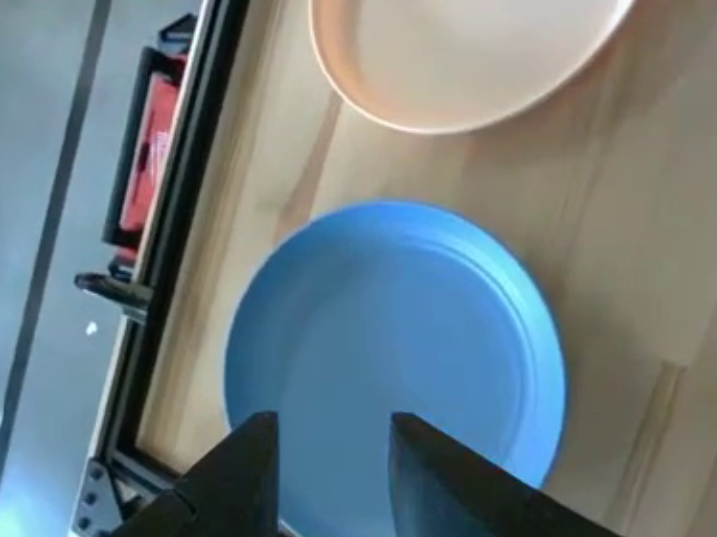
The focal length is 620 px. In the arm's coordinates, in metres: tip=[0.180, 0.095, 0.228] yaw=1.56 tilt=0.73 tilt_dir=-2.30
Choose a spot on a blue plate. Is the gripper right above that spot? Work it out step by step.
Blue plate: at (392, 321)
Where the gripper would land: (564, 414)
Offset right in the image ≈ -0.094 m
Offset up in the image ≈ 0.051 m
Image right, in the arm's axes = (cos(yaw), sin(yaw)) = (cos(1.56), sin(1.56)) = (0.011, 1.000)
Image up, in the arm's axes = (-sin(yaw), cos(yaw)) = (-1.000, 0.011)
Move = offset right · image right + offset up · image up = -0.094 · (0.011, 1.000) + 0.051 · (-1.000, 0.011) = (-0.052, -0.093) m
Goal = tip + move = (0.180, 0.095) + (-0.052, -0.093) = (0.128, 0.002) m
Distance to move = √((-0.052)² + (-0.093)²) = 0.107 m
Lined up (within 0.02 m)? 0.107 ≥ 0.02, so no
